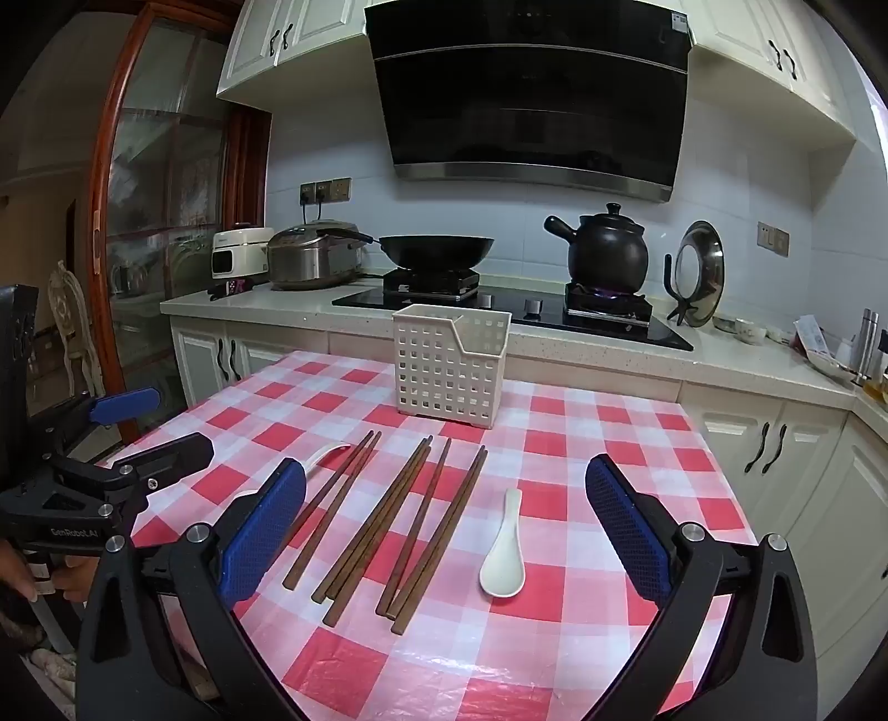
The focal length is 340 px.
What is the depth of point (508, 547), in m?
0.259
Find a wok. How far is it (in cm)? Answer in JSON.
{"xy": [427, 254], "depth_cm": 79.8}
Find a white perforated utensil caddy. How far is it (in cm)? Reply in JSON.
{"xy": [448, 351], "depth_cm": 43.9}
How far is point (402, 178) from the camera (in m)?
1.115
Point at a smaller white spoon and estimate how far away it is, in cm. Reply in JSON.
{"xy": [500, 577], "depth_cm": 22.9}
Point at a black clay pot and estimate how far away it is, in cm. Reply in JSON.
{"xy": [609, 251], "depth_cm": 69.1}
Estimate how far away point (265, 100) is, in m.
0.975
